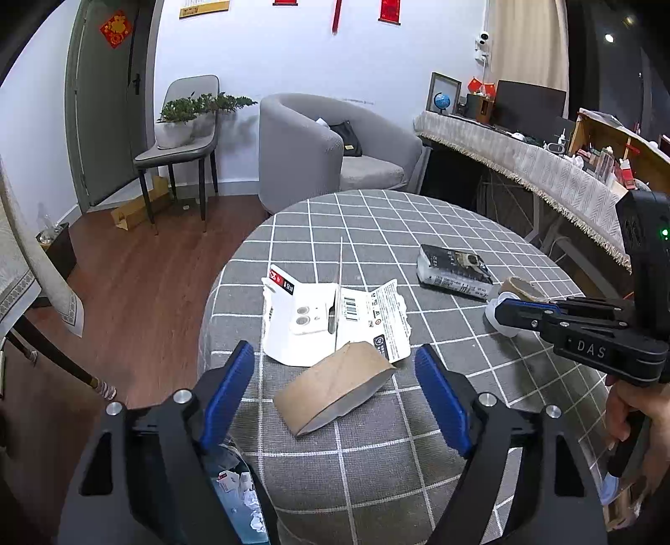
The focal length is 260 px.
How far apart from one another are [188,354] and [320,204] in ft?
2.112

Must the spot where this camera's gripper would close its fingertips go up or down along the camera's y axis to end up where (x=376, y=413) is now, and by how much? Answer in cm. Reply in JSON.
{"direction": "down", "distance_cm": 4.3}

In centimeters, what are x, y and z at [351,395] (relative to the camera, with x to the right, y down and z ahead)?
(0.9, 5.5, 11.1)

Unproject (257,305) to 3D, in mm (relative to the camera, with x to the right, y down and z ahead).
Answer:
(-56, 20, 185)

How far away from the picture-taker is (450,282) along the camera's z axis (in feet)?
0.702

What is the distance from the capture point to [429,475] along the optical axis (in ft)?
0.332

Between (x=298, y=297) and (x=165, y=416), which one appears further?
(x=298, y=297)

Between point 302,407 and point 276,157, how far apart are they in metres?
1.050

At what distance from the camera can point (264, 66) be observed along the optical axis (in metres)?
1.070

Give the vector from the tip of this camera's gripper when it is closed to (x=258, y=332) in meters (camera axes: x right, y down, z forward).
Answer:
(-0.050, 0.002, 0.037)

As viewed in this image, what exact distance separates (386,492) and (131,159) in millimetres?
2804

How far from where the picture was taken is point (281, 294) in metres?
0.182

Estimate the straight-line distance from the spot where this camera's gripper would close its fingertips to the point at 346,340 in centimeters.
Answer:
3.8

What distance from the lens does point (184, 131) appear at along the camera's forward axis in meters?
0.969

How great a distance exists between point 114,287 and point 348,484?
1.189m

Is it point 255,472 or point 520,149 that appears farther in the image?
point 520,149

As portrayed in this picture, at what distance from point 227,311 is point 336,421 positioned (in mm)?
108

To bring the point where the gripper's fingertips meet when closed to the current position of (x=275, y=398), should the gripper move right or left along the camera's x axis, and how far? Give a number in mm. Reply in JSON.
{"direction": "left", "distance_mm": 29}

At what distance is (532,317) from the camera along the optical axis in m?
0.140

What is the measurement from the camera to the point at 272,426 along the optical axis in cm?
11.9

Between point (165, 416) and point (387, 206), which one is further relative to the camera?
point (387, 206)

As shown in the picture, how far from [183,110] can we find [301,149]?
64.2 centimetres

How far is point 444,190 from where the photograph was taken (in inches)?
59.37

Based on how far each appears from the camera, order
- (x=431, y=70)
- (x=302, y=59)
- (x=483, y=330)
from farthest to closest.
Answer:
(x=431, y=70)
(x=302, y=59)
(x=483, y=330)

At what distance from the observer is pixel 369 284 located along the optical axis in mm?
220

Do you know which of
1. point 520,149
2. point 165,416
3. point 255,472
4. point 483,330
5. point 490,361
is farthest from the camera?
point 520,149

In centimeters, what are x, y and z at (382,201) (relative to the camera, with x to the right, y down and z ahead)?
(7.5, -11.4, 36.8)
